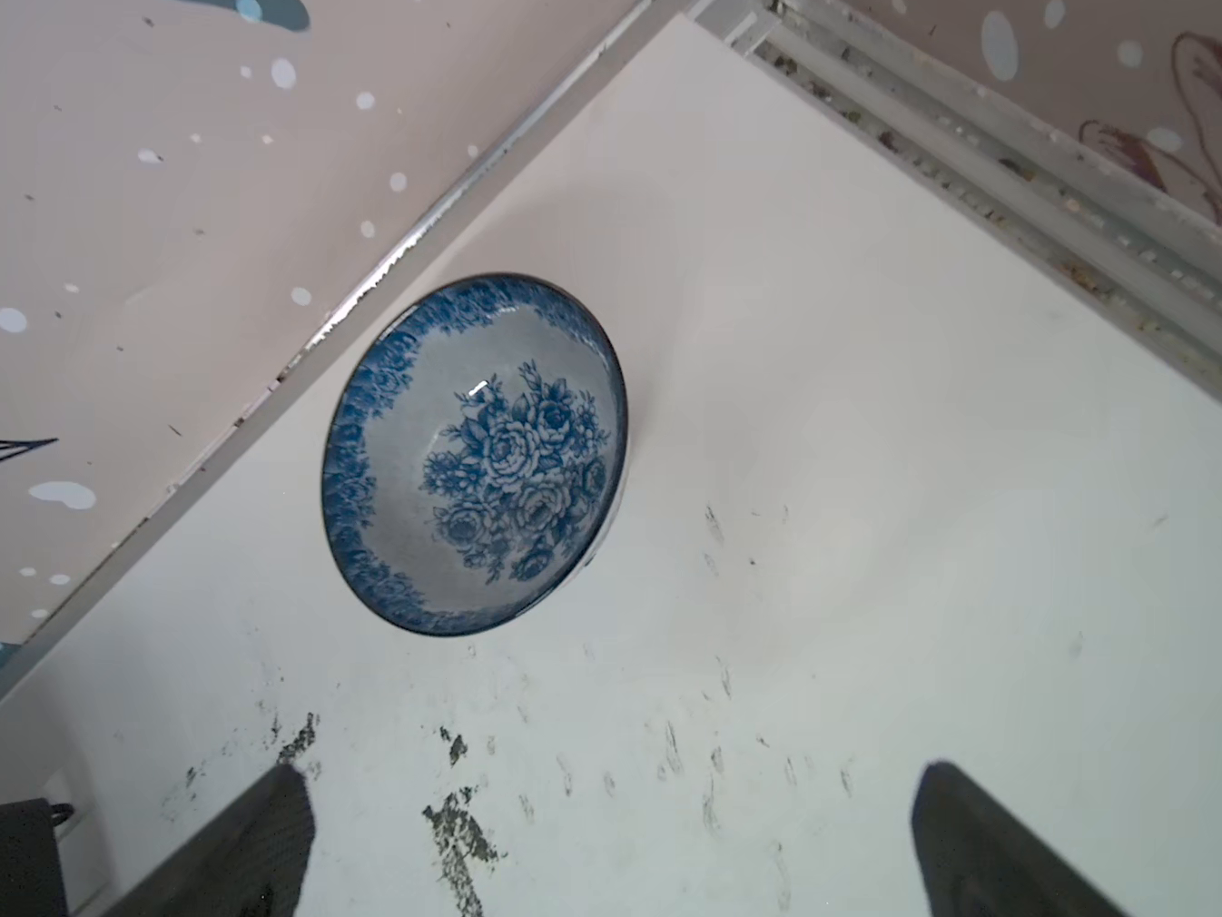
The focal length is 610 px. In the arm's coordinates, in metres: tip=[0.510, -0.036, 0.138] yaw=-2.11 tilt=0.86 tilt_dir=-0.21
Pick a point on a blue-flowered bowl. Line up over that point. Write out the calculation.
Blue-flowered bowl: pixel (481, 420)
Where the gripper would land: (747, 734)
Offset right in the image: about -0.101 m
Offset up in the image: about 0.112 m
Image right, in the arm's axes = (cos(yaw), sin(yaw)) = (cos(-2.11), sin(-2.11)) = (-0.513, -0.858)
Image up, in the arm's axes = (-sin(yaw), cos(yaw)) = (0.858, -0.513)
Move = offset right * image right + offset up * image up = -0.101 * (-0.513, -0.858) + 0.112 * (0.858, -0.513) = (0.148, 0.029) m
New position = tip + move = (0.510, -0.036) + (0.148, 0.029) = (0.658, -0.007) m
Length of the move = sqrt(0.148^2 + 0.029^2) = 0.151 m
Lined up to begin with (within 0.02 m)? 0.151 >= 0.02, so no
